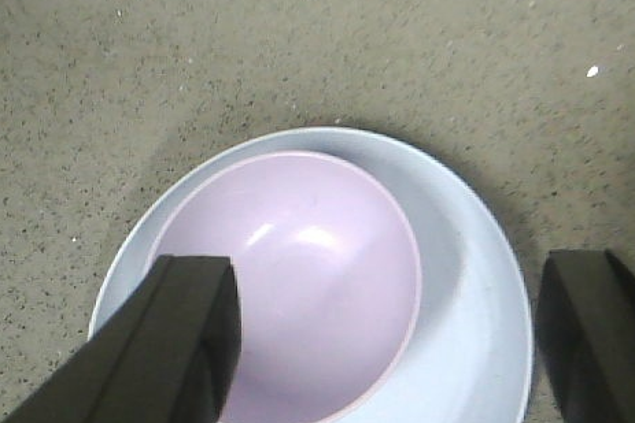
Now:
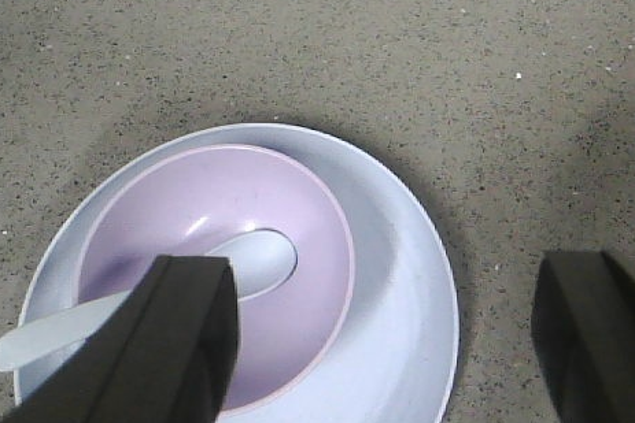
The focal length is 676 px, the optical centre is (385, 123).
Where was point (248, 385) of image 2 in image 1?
[316, 400]
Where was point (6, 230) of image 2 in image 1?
[75, 237]
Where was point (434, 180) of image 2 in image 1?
[502, 184]
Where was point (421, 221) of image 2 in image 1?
[490, 228]
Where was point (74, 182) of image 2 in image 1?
[140, 189]
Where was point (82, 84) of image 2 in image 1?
[147, 89]
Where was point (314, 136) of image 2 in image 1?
[376, 140]
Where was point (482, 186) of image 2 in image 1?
[554, 191]
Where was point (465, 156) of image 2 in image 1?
[536, 159]
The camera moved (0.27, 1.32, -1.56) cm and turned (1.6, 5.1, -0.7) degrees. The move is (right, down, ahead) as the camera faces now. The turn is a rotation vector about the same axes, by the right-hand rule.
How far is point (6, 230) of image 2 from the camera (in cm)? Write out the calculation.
Match in image 1: (75, 237)
Lens distortion: small
Corrected for the turn = (75, 237) rotated by (-1.6, -5.1, 0.7) degrees = (-5, 258)
Shift in y = 258 - 230 = 28 px
Pixels from centre = 258 - 123 = 135 px
Depth = (focal length * move down - pixels from centre * move ahead) / shift = (676 * 1.32 - 135 * (-1.56)) / 28 = (892.32 - (-210.6)) / 28 = 1102.92 / 28 = 39.4 cm
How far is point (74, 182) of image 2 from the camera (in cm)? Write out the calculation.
Match in image 1: (140, 189)
Lens distortion: small
Corrected for the turn = (140, 189) rotated by (-1.6, -5.1, 0.7) degrees = (68, 207)
Shift in y = 207 - 182 = 25 px
Pixels from centre = 207 - 123 = 84 px
Depth = (focal length * move down - pixels from centre * move ahead) / shift = (676 * 1.32 - 84 * (-1.56)) / 25 = (892.32 - (-131.04)) / 25 = 1023.36 / 25 = 40.9 cm
